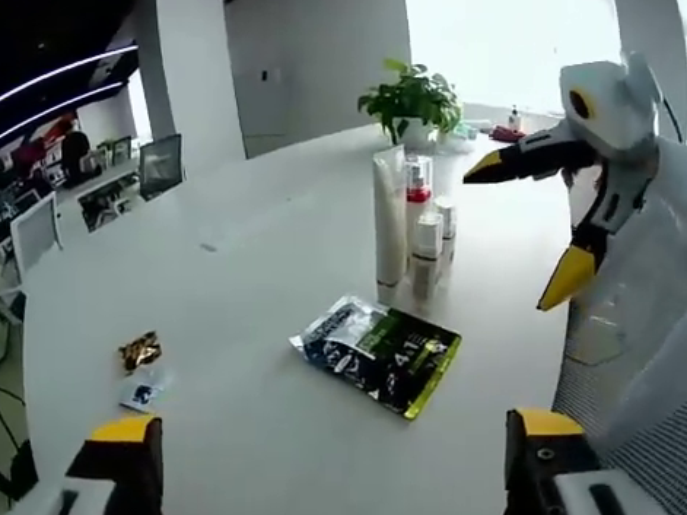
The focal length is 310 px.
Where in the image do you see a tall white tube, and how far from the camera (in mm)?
[388,218], 317 mm

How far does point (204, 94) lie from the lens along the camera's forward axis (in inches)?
98.71

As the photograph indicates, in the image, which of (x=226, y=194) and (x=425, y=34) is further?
(x=425, y=34)

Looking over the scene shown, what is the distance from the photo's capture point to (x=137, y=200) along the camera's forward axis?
2.075 m

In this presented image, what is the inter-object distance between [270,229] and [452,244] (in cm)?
36.8

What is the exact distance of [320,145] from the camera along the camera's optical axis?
131.7 cm

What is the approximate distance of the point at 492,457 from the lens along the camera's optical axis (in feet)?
0.652

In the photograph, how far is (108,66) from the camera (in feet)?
11.295

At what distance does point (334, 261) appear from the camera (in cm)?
47.7

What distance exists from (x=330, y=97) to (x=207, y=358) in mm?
3078

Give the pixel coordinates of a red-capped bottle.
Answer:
[419, 186]

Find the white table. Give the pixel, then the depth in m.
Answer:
(223, 276), 0.469 m

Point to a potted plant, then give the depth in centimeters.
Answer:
(410, 101), 98.9 centimeters

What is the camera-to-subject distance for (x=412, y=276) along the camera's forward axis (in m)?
0.339

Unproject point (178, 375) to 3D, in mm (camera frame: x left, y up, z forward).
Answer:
(189, -134, 299)

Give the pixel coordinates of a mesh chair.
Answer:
(654,407)

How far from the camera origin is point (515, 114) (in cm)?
136.9

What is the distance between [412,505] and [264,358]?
21.8 centimetres

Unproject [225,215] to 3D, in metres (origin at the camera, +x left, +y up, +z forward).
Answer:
(0.282, 0.104, 0.696)

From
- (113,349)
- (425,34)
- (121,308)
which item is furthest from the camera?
(425,34)

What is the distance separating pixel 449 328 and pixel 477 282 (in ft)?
0.348
